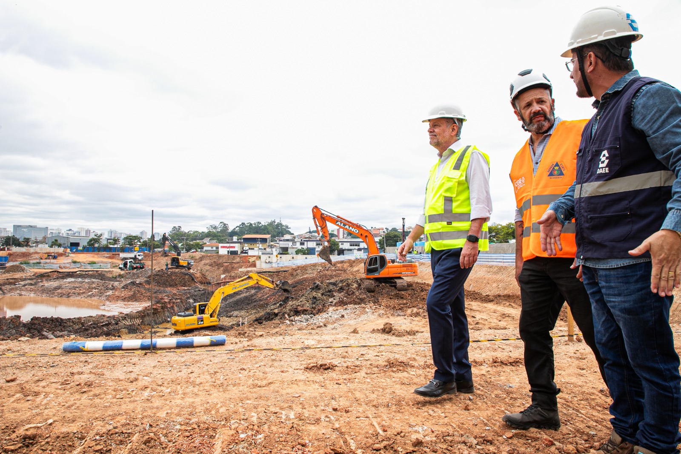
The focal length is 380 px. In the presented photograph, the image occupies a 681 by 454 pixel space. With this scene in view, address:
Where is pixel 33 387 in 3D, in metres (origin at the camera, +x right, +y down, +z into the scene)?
(-2.65, 1.39, 3.28)

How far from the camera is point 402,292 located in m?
13.2

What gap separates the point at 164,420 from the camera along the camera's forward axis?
8.04 ft

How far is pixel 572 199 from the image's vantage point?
202 centimetres

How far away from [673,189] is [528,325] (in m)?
1.19

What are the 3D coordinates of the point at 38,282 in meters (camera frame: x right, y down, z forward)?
(-26.77, 4.89, 33.69)

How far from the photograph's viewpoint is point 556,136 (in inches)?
94.0

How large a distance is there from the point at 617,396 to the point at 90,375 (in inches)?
168

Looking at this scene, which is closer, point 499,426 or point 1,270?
point 499,426

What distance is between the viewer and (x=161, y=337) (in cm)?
1119

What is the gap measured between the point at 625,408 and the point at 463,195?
1669 mm

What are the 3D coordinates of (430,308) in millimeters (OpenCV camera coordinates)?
(670, 607, 2844)

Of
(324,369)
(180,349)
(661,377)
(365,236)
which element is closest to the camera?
(661,377)

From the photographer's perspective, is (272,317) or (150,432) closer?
(150,432)

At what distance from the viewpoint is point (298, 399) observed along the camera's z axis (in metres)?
2.77

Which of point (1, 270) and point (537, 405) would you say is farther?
point (1, 270)

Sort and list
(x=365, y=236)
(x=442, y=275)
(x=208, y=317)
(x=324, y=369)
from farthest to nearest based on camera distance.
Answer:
(x=365, y=236) > (x=208, y=317) > (x=324, y=369) > (x=442, y=275)

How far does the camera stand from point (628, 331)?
5.40 ft

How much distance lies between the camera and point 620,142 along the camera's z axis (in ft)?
5.54

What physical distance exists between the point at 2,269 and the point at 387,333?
2371 inches

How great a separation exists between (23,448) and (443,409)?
2.53 m

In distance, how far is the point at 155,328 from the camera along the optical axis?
56.0ft

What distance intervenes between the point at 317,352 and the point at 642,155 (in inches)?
149
